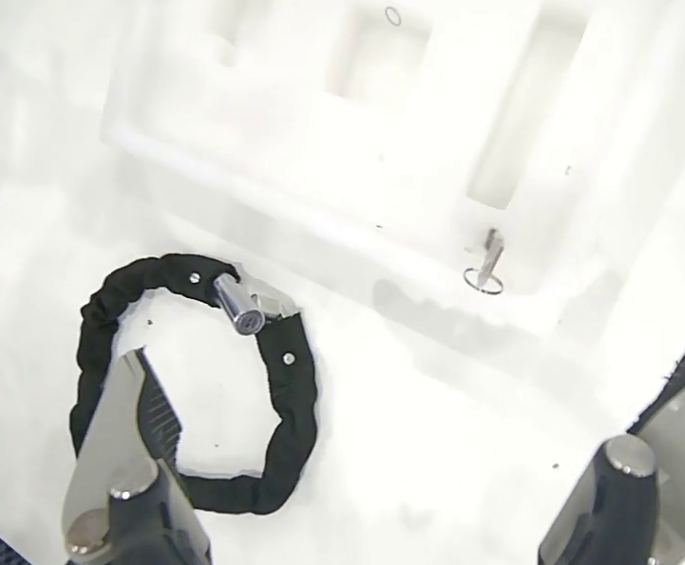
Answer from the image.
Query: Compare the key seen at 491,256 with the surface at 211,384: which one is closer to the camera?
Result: key seen at 491,256
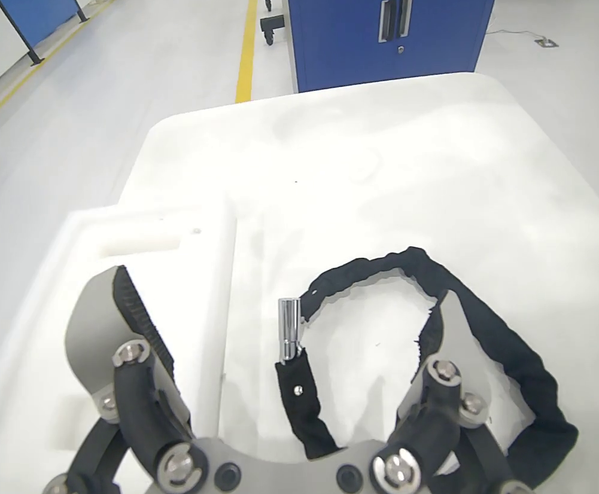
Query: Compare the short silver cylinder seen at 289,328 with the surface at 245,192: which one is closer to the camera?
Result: short silver cylinder seen at 289,328
